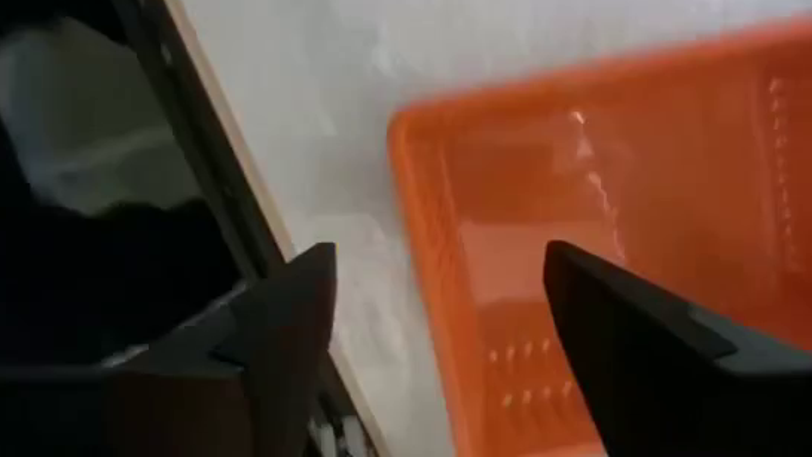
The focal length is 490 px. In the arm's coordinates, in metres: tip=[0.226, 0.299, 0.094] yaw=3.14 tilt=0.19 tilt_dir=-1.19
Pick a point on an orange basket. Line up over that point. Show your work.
Orange basket: pixel (686, 158)
Going straight down, the gripper lands at: (449, 191)
Error right in the image ≈ 0.099 m
Error up in the image ≈ 0.014 m
Image right, in the arm's axes = (cos(yaw), sin(yaw)) = (cos(3.14), sin(3.14)) = (-1.000, 0.002)
Image up, in the arm's axes = (-sin(yaw), cos(yaw)) = (-0.002, -1.000)
Move = error right * image right + error up * image up = 0.099 * (-1.000, 0.002) + 0.014 * (-0.002, -1.000) = (-0.099, -0.014) m
New position = tip + move = (0.226, 0.299) + (-0.099, -0.014) = (0.127, 0.285) m
Length of the move = sqrt((-0.099)^2 + (-0.014)^2) = 0.100 m
Lined up before the move (within 0.02 m)? 0.100 >= 0.02, so no
